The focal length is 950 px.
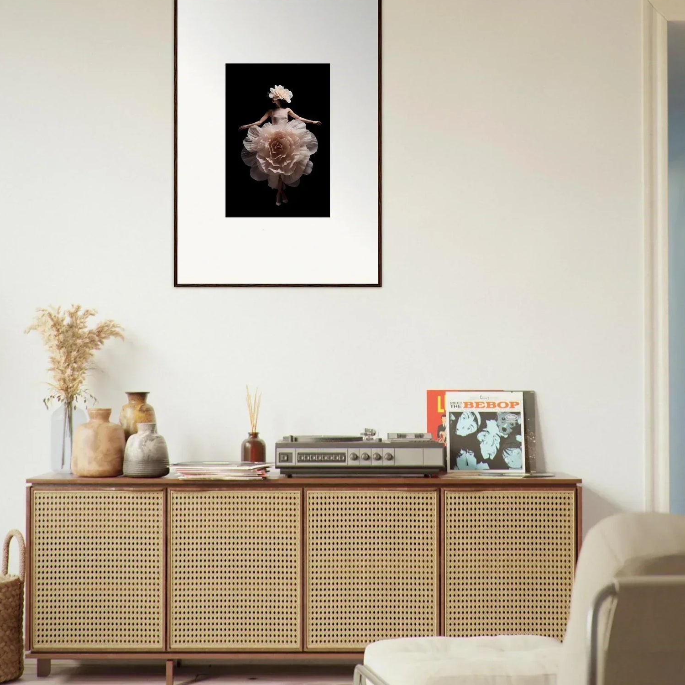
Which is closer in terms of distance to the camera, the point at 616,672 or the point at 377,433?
the point at 616,672

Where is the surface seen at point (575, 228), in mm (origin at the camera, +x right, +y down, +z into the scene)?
(964, -470, 3937)

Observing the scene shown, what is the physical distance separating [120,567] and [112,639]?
0.26m

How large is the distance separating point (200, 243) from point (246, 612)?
149 centimetres

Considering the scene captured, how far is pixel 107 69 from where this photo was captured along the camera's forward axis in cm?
392

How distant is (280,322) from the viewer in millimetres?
3906

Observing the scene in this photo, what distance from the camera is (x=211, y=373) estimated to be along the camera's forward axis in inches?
153

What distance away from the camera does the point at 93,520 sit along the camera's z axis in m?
3.45

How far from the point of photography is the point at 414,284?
3924 mm

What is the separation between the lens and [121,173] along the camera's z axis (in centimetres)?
391

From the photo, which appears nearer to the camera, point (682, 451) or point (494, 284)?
point (494, 284)

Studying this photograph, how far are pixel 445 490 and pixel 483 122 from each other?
5.07 ft

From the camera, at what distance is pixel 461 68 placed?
395 centimetres

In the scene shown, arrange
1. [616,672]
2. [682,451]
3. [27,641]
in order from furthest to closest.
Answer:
[682,451]
[27,641]
[616,672]

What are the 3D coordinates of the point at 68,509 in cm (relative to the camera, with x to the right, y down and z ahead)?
(-100, 61, 345)

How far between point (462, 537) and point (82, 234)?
76.7 inches

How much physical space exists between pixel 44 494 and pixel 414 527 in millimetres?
1354

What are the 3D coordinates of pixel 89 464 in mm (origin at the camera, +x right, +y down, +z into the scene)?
(-932, 451, 3492)

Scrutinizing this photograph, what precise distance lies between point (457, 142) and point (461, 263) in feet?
1.65

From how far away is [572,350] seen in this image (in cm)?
391

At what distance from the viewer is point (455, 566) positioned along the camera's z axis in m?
3.45

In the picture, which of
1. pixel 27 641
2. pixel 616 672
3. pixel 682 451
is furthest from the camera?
pixel 682 451
